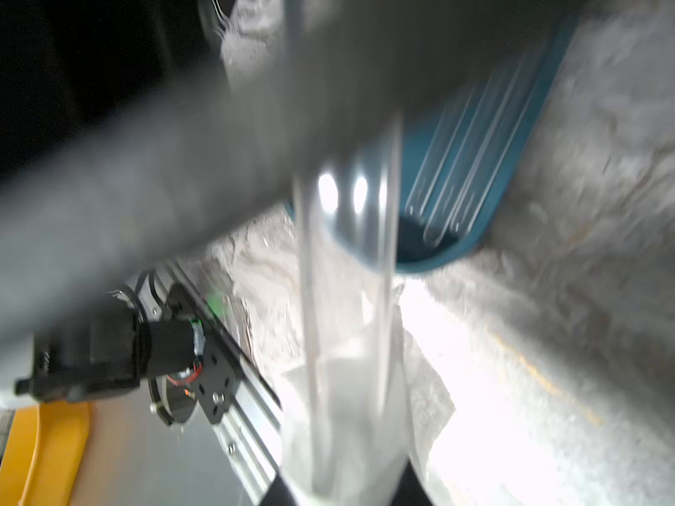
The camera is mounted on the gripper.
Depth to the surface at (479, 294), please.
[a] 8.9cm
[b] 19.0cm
b
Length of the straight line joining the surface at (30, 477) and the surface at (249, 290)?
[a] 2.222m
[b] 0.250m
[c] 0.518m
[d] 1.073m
c
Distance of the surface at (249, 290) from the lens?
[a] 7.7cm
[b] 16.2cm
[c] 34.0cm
c
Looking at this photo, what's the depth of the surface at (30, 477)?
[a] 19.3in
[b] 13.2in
a
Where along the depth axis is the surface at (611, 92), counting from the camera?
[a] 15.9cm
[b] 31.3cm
a
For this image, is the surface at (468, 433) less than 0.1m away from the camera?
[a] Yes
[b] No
b
